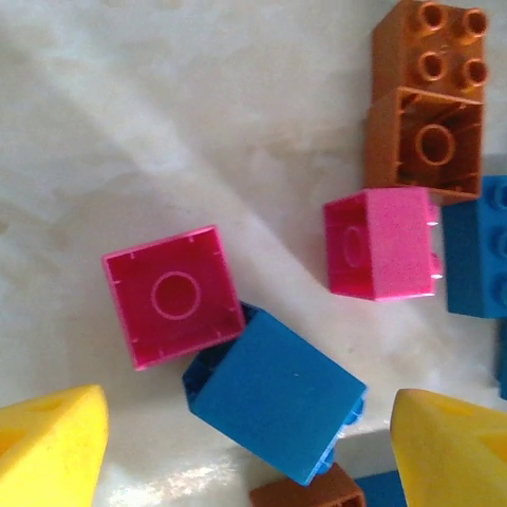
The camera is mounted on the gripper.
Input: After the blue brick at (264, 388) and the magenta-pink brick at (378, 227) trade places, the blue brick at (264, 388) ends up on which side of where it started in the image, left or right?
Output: Right
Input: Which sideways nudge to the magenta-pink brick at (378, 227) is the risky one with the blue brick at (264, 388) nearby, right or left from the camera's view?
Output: Left
